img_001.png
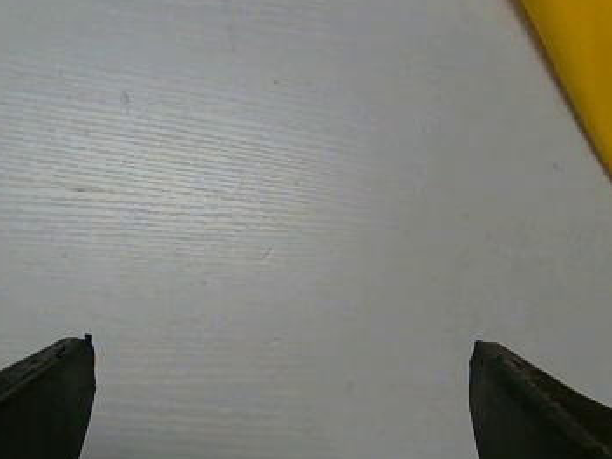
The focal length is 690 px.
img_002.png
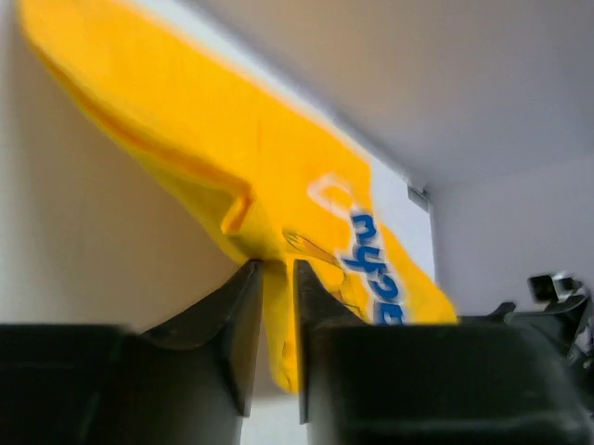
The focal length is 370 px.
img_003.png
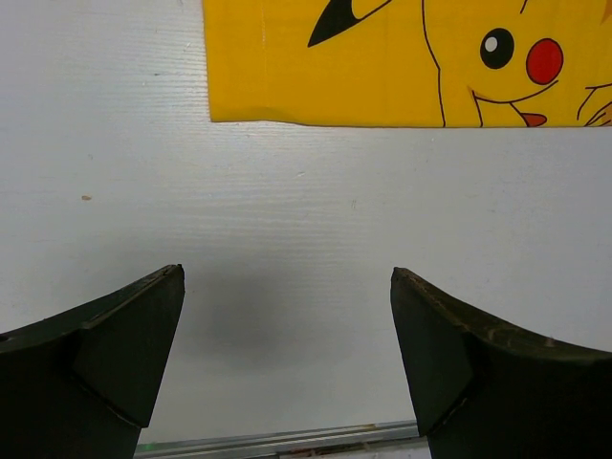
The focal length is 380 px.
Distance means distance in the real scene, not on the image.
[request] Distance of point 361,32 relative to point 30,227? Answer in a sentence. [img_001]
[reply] The direct distance between point 30,227 and point 361,32 works out to 8.1 in.
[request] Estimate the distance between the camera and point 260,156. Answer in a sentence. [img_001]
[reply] Along the camera's viewing axis, point 260,156 is 14.4 in out.
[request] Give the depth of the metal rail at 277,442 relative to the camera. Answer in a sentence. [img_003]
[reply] The picture puts the metal rail at 277,442 at a depth of 13.1 in.
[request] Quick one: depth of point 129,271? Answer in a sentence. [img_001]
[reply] The camera is separated from point 129,271 by 13.3 in.
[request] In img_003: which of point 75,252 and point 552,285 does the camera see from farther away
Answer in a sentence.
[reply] Seen from the camera, of point 75,252 and point 552,285 the further one is point 552,285.
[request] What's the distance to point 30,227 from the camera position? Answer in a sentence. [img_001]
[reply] Relative to the camera, point 30,227 sits at a depth of 12.9 in.
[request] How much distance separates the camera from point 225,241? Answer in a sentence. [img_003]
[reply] Point 225,241 sits 11.5 in from the camera.
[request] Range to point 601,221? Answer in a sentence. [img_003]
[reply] Relative to the camera, point 601,221 sits at a depth of 13.3 in.
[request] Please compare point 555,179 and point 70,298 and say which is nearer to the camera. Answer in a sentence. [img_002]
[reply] In the depth comparison of point 555,179 and point 70,298, the closer one is point 70,298.
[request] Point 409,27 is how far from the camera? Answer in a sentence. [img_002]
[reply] The distance between the lens and point 409,27 is 17.9 in.
